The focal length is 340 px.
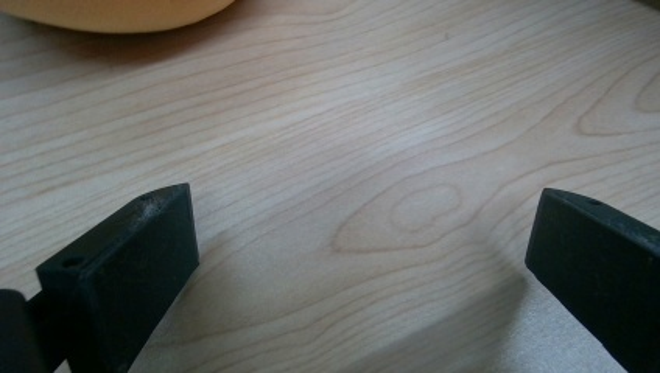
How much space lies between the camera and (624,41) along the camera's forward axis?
0.14 m

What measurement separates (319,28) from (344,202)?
80 millimetres

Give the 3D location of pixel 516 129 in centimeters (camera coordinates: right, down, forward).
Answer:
(6.7, -2.0, 12.1)

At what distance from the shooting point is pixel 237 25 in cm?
14.1

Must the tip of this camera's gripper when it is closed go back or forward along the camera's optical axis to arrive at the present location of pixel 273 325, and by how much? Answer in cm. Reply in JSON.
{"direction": "back", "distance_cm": 2.3}

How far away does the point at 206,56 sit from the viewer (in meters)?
0.13

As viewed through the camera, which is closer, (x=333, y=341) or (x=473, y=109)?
(x=333, y=341)

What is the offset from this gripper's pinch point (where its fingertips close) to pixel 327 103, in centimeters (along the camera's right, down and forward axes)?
(-1.0, -3.8, 1.0)

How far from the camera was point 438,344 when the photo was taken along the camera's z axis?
0.292ft

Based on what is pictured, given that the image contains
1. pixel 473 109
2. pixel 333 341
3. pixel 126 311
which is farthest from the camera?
pixel 473 109

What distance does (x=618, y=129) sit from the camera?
12.2 cm

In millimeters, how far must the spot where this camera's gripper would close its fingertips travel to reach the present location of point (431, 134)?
37

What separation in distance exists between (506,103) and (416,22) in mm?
52

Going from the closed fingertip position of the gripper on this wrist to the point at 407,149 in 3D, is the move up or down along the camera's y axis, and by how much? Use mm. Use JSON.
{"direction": "up", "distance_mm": 20}

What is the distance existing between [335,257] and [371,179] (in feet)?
0.09

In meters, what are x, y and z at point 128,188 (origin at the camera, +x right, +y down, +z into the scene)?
(-0.065, 0.001, 0.108)

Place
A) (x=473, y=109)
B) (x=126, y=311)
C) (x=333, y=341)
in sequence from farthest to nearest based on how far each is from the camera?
1. (x=473, y=109)
2. (x=333, y=341)
3. (x=126, y=311)

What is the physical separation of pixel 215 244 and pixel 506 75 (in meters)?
0.12

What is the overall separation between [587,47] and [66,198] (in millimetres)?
204

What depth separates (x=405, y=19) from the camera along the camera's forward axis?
0.476 ft

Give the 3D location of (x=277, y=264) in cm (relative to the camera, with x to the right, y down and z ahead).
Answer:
(-1.5, 2.3, 9.7)

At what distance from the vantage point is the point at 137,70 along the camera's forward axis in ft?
0.42

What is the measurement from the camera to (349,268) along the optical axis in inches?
3.83

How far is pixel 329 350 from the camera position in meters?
0.09

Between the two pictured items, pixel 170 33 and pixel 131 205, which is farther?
pixel 170 33

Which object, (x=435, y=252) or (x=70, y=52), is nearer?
(x=435, y=252)

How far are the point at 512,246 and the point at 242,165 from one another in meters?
0.09
